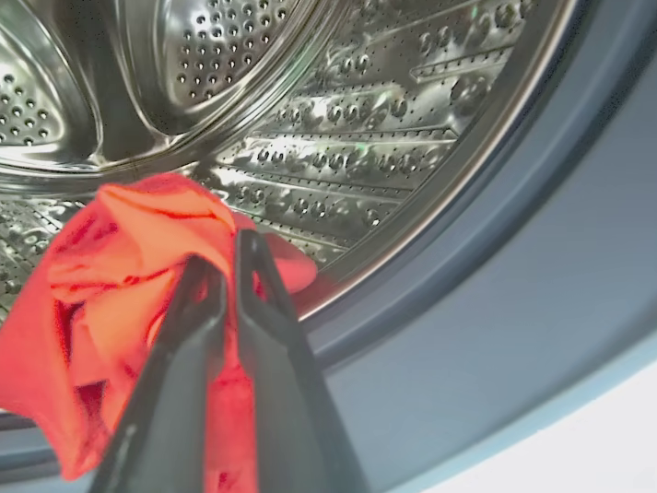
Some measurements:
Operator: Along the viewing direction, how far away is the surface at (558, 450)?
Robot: 23.6 cm
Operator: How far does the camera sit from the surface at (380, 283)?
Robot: 23.7 cm
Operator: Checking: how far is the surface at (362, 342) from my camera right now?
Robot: 23.0 cm
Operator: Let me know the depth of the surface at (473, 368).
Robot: 20.3 cm
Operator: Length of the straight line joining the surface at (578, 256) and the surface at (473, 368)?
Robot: 6.0 cm
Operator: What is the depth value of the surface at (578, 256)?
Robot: 18.1 cm
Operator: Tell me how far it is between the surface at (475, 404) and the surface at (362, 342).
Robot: 5.5 cm
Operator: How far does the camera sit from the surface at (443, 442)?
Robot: 19.8 cm
